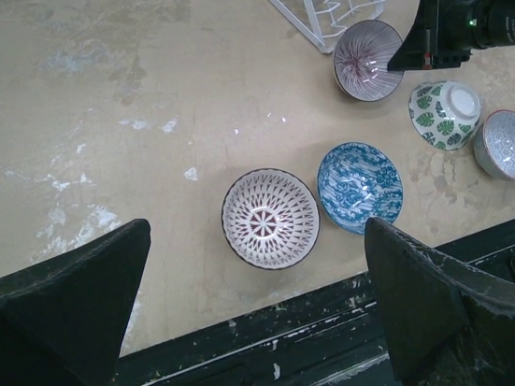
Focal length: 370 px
Looking at the image, how far left or right of the fingertips is the blue bowl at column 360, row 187? No need to be exact.

13 cm to the right.

Project the fingertip-to-blue bowl vector onto the approach axis: how long is it? No need to be exact.

~23 cm.

